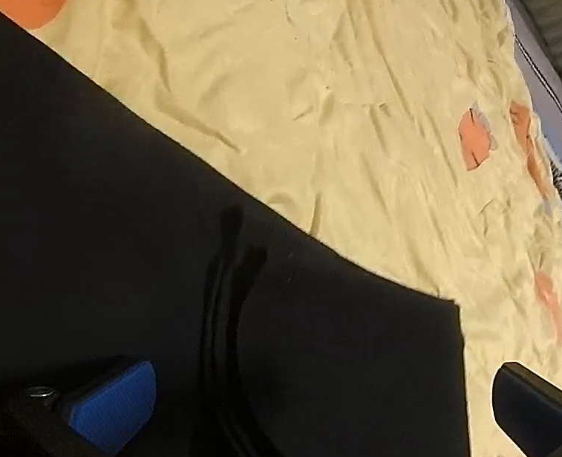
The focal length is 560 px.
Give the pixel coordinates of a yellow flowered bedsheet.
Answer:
[312, 48]

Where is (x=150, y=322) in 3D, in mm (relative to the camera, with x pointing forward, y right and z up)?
(148, -36, -26)

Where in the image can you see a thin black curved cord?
[219, 375]

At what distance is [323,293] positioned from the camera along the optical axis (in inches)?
8.42

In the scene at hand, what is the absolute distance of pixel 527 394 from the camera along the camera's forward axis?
113mm

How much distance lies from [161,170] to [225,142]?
0.156ft

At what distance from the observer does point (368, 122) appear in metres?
0.31

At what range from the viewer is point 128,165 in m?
0.16

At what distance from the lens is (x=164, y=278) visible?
0.16 meters

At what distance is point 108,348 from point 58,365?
15 mm

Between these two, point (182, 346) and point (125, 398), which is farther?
point (182, 346)

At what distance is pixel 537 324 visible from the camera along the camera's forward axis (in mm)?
437

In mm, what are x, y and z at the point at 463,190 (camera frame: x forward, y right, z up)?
(402, 137, 29)

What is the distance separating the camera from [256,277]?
18.4 cm

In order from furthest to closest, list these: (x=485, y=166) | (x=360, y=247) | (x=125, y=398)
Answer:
(x=485, y=166) → (x=360, y=247) → (x=125, y=398)

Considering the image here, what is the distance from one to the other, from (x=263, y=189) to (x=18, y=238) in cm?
11.3

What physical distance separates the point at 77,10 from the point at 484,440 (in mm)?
303

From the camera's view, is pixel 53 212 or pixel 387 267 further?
pixel 387 267

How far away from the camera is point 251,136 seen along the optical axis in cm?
22.4
